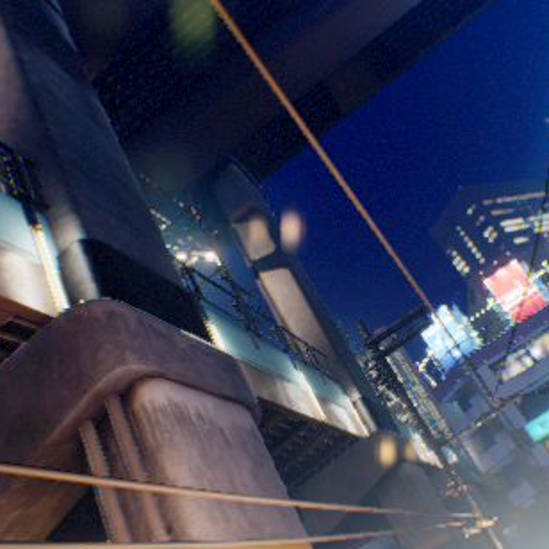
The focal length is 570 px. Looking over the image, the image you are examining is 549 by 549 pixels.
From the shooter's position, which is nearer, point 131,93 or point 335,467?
point 335,467

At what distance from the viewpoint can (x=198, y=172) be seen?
93.3ft

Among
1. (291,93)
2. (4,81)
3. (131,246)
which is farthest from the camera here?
(291,93)

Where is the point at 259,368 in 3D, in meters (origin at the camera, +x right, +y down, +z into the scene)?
(-0.34, 2.62, 15.46)

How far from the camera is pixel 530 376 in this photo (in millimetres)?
35337

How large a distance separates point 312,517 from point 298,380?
597 centimetres

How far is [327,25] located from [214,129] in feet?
21.1

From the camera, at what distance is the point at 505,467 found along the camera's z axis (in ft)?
116

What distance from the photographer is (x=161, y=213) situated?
29414 millimetres

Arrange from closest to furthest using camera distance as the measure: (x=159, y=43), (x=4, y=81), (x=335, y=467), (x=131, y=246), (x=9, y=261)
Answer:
1. (x=9, y=261)
2. (x=131, y=246)
3. (x=4, y=81)
4. (x=335, y=467)
5. (x=159, y=43)

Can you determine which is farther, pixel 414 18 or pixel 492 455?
pixel 492 455

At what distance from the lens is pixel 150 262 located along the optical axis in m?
11.8

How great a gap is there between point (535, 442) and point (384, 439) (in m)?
19.3

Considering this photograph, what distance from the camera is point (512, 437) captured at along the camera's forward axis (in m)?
34.1

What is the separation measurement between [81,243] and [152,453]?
13.1 ft

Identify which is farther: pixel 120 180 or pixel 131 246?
pixel 120 180

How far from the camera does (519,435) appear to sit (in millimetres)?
33960

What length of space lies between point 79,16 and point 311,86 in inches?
393

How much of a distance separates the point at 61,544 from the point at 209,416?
684 centimetres

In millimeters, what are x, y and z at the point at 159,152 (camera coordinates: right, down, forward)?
(-4781, -5062, 26803)

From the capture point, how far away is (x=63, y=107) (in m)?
13.5

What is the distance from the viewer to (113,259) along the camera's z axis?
407 inches

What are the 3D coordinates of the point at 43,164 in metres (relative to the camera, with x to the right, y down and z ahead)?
(-4.16, -1.90, 11.60)
